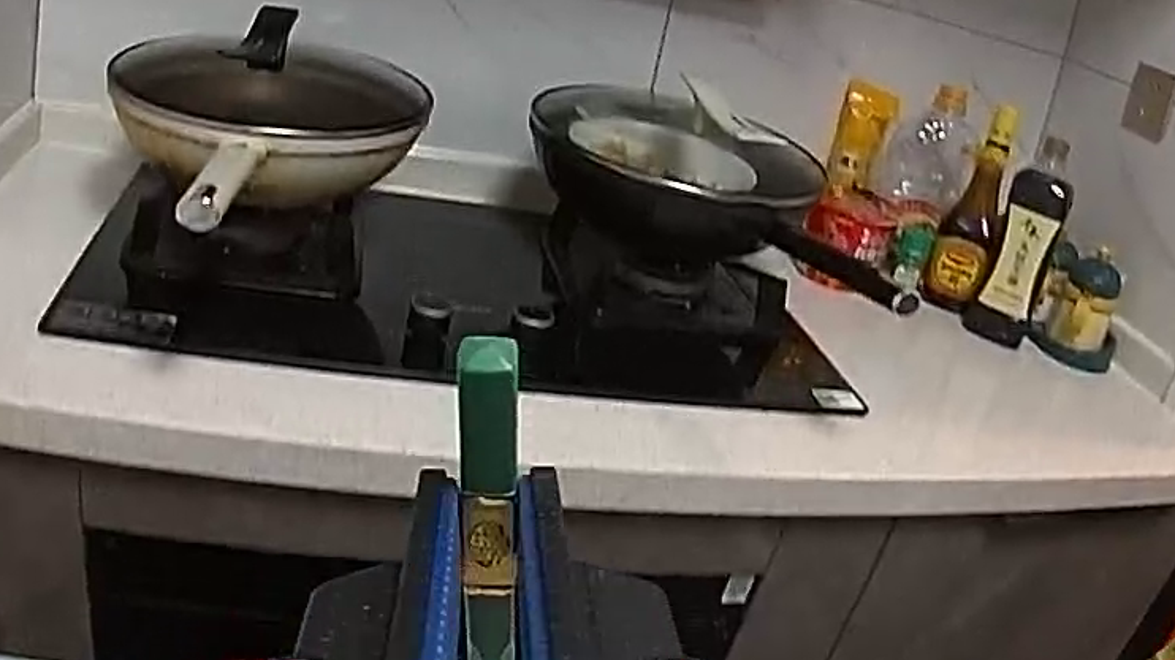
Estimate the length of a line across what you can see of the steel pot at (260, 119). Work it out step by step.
Actual span ≈ 17.5 cm
Opposite edges: (250, 27), (303, 207)
Span in pixels = sqrt((303 - 250)^2 + (207 - 27)^2) = 188 px
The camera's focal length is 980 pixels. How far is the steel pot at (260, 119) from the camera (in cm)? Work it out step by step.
Distance = focal length * actual span / span in pixels = 980 * 17.5 / 188 = 91.2 cm
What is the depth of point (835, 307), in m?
1.138
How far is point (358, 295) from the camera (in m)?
0.923
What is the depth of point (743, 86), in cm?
126.2
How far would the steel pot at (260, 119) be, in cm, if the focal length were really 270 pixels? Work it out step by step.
Distance = focal length * actual span / span in pixels = 270 * 17.5 / 188 = 25.1 cm
